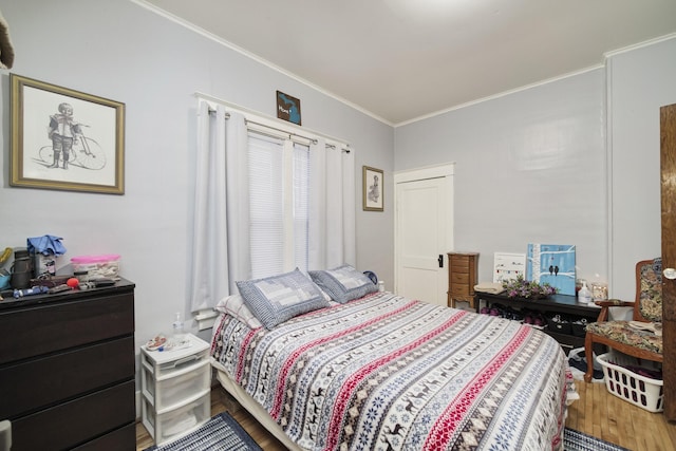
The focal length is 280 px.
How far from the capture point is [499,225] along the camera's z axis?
3.38 meters

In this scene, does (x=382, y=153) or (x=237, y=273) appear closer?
(x=237, y=273)

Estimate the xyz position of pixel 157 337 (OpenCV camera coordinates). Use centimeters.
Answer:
(-124, 77, 193)

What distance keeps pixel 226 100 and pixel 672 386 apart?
12.6 feet

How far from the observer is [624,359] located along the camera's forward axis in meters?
2.49

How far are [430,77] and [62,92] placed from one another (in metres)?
3.00

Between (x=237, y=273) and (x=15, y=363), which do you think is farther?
(x=237, y=273)

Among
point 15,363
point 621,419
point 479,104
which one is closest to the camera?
point 15,363

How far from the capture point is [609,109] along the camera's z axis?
8.52ft

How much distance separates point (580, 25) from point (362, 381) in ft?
9.95

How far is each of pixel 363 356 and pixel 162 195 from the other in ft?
5.81

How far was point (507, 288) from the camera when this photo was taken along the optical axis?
9.99 ft

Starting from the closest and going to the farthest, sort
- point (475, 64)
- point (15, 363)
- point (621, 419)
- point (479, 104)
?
point (15, 363)
point (621, 419)
point (475, 64)
point (479, 104)

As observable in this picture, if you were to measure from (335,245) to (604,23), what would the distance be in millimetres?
2938

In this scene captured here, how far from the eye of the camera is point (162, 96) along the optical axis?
6.70 ft

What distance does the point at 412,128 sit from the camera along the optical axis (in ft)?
13.4

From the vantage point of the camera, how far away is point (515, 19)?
210 cm

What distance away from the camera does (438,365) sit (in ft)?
4.58

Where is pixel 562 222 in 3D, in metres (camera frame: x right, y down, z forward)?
(2.40, -0.03, 2.98)

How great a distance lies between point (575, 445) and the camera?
1686mm

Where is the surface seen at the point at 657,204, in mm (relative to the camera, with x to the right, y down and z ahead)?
(2701, -179, 2361)

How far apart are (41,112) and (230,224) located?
1.24 metres
